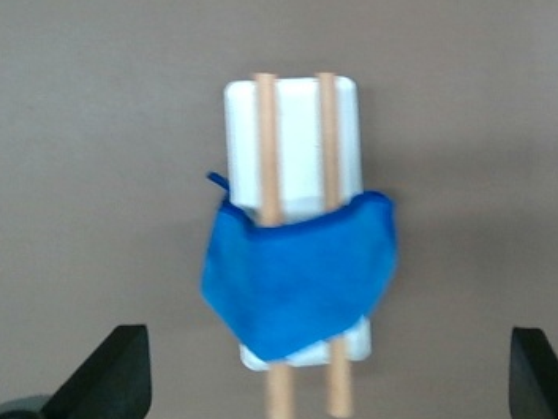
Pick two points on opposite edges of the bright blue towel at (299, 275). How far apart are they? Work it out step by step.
True size ≈ 15.2 cm
Edge pixels: (202, 279), (392, 273)
Size in pixels = sqrt((392 - 202)^2 + (279 - 273)^2) = 190 px
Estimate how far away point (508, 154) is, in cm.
54.5
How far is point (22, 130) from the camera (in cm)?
48.8
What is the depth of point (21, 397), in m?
0.491
